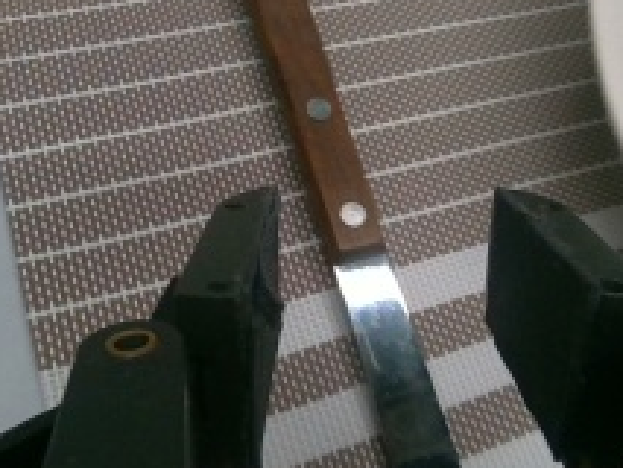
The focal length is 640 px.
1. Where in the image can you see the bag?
This photo doesn't show any bag.
